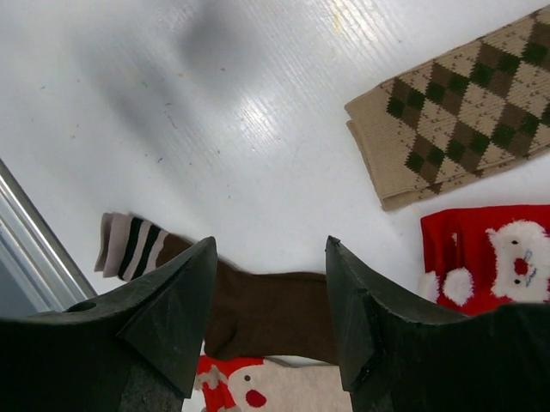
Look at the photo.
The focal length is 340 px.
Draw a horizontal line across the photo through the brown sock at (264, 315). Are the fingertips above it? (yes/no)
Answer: yes
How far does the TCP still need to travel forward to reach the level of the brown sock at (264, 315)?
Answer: approximately 3.7 centimeters
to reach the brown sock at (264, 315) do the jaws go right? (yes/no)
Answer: no
